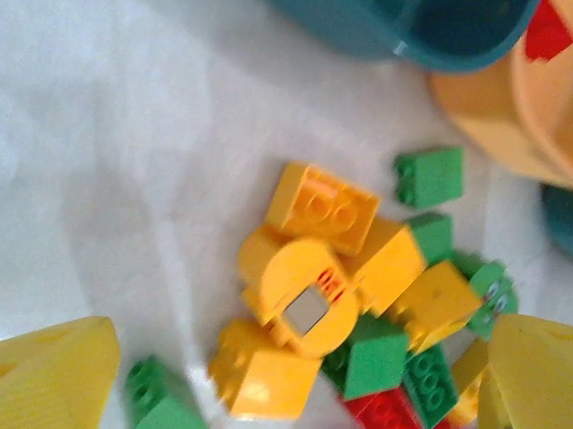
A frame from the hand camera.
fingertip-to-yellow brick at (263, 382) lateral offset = Left: 17 mm.
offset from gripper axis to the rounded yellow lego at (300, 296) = Left: 1 mm, down: 51 mm.
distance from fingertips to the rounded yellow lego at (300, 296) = 88 mm.
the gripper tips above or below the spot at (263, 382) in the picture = Above.
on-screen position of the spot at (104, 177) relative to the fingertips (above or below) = Above.
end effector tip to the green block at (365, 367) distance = 132 mm.
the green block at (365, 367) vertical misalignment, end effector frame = Down: 103 mm.
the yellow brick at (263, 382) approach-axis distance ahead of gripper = 53 mm.
